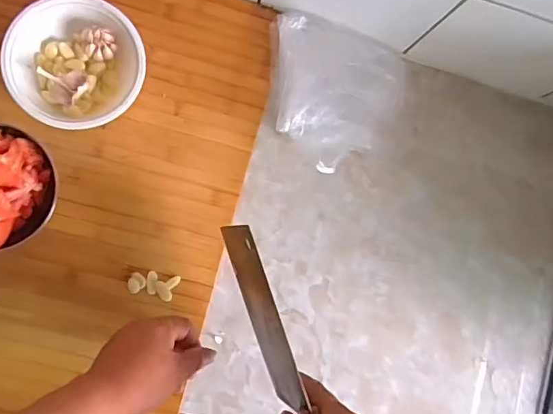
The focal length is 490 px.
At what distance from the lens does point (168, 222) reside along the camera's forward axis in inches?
22.59

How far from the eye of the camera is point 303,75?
0.580m

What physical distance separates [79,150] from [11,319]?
21.5 centimetres

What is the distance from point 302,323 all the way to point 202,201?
19.8 cm

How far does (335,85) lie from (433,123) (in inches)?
6.04

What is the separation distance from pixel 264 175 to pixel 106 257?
21.4 cm

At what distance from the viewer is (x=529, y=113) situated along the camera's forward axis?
0.685 metres

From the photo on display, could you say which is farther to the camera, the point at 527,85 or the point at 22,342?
the point at 527,85

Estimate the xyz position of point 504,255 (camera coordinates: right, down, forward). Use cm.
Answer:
(31.2, 6.6, 68.5)

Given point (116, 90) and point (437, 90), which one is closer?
point (116, 90)

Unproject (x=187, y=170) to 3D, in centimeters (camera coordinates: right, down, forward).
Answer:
(-10.6, -4.4, 57.9)

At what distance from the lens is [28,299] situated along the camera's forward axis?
0.560 metres

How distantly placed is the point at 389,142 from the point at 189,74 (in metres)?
0.271

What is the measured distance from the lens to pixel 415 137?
65.1cm

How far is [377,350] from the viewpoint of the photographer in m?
0.634

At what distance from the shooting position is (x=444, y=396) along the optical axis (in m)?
0.658

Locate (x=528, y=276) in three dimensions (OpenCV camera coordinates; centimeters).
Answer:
(34.7, 9.6, 69.0)

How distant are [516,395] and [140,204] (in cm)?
55.5

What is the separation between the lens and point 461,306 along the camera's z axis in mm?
664

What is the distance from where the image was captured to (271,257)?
0.614 m

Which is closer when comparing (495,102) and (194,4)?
(194,4)

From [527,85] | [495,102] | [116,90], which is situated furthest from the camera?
[527,85]

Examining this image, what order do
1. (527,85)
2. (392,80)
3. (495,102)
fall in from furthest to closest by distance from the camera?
(527,85), (495,102), (392,80)
